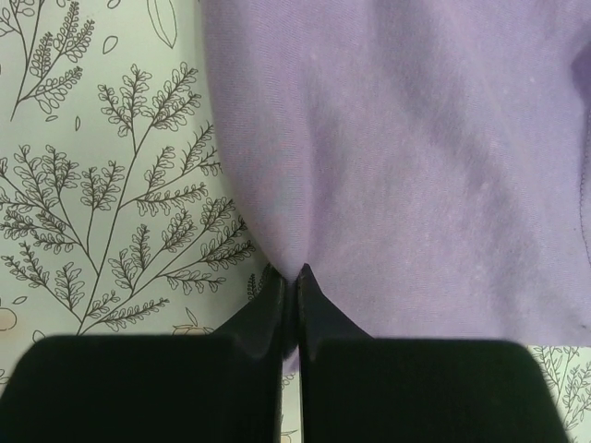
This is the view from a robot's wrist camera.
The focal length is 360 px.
From the viewpoint of this photo, the spot at pixel column 508, row 65 is 15.0cm away.
Measured point to point, the spot at pixel column 119, row 190 and the spot at pixel column 223, row 160 are 3.9cm apart.
Relative to the camera, the spot at pixel column 185, row 155 sits at a depth of 13.5cm.
From the viewpoint of this photo, the spot at pixel column 146, row 65 is 12.6cm away.
The actual distance between the spot at pixel column 185, row 155 and the spot at pixel column 483, row 50 is close to 12.6cm.
In this image, the depth of the spot at pixel column 170, row 245 is roughly 14.0cm.
The scene depth at the spot at pixel column 223, row 160 is 13.8cm.
Relative to the camera, the spot at pixel column 119, row 190 sits at a depth of 13.2cm.
